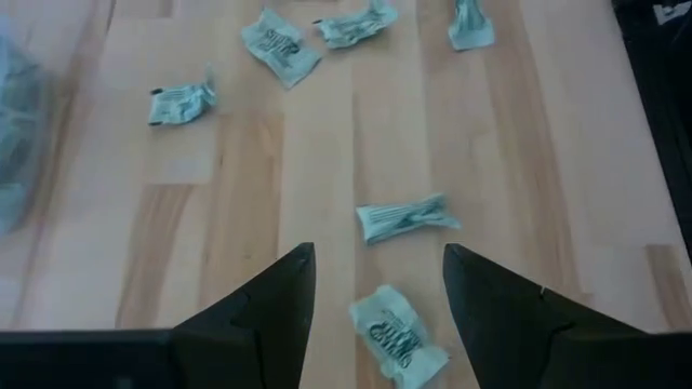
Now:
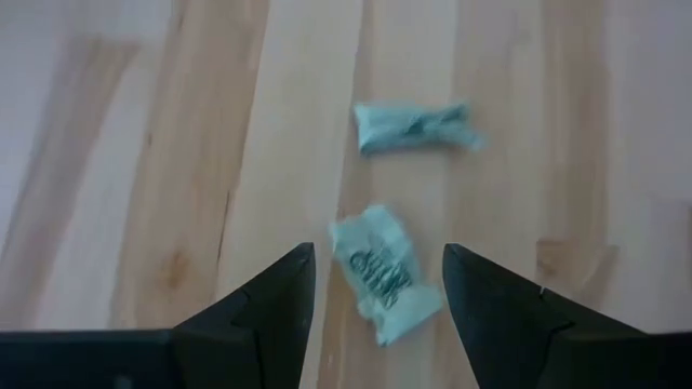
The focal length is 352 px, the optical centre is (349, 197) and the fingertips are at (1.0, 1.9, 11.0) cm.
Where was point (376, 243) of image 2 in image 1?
[388, 316]
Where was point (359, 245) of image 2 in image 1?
[375, 320]
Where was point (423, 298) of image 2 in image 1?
[432, 356]
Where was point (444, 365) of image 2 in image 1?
out of view
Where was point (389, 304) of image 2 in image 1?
[405, 364]
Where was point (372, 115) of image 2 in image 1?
[371, 213]
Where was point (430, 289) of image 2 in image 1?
[438, 347]
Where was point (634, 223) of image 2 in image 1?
[601, 270]
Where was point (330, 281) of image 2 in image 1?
[356, 352]
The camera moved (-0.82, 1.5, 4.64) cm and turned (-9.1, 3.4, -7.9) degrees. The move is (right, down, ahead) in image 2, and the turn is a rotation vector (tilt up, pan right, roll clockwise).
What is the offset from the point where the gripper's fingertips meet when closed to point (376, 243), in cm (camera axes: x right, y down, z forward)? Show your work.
Same point in image 1: (388, 316)
Lens distortion: small
Corrected for the turn = (388, 316) rotated by (9.1, -3.4, 7.9) degrees = (354, 259)
Parallax in x = 354 - 376 = -22 px
Pixels from centre = 354 - 349 = 5 px
Depth = (focal length * move right - pixels from centre * move ahead) / parallax = (352 * (-0.82) - 5 * 4.64) / (-22) = (-288.64 - 23.2) / (-22) = -311.84 / (-22) = 14.2 cm
Right of the camera = (x - centre x) * depth / focal length = (376 - 349) * 14.2 / 352 = 1.1 cm
Down from the camera = (y - centre y) * depth / focal length = (243 - 197) * 14.2 / 352 = 1.9 cm
From the fingertips = (right, down, depth) - fingertips = (1.1, 1.9, 14.2) - (1.0, 1.9, 11.0) = (0.1, 0.0, 3.2) cm
Would closing now pinch that exact spot? no
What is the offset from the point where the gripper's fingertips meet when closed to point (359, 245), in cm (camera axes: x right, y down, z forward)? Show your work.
Same point in image 1: (375, 320)
Lens distortion: small
Corrected for the turn = (375, 320) rotated by (9.1, -3.4, 7.9) degrees = (341, 261)
Parallax in x = 341 - 359 = -18 px
Pixels from centre = 341 - 349 = -8 px
Depth = (focal length * move right - pixels from centre * move ahead) / parallax = (352 * (-0.82) - (-8) * 4.64) / (-18) = (-288.64 - (-37.12)) / (-18) = -251.52 / (-18) = 14.0 cm
Right of the camera = (x - centre x) * depth / focal length = (359 - 349) * 14.0 / 352 = 0.4 cm
Down from the camera = (y - centre y) * depth / focal length = (245 - 197) * 14.0 / 352 = 1.9 cm
From the fingertips = (right, down, depth) - fingertips = (0.4, 1.9, 14.0) - (1.0, 1.9, 11.0) = (-0.6, 0.0, 3.0) cm
Would closing now pinch that exact spot? no
